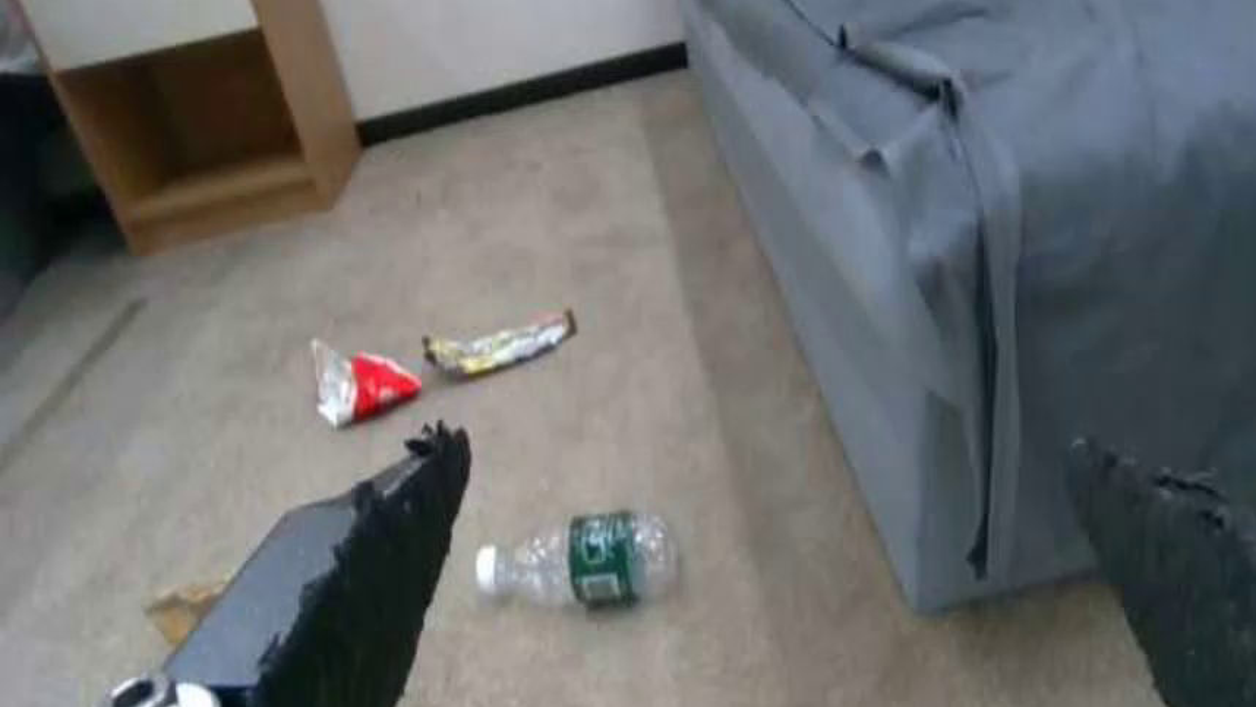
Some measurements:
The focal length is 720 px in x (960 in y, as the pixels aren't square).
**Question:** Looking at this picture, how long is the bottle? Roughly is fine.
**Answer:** approximately 18 centimeters

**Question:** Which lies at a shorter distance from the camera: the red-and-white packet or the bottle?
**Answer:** the bottle

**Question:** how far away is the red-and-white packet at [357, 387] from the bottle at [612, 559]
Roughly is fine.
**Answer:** approximately 47 centimeters

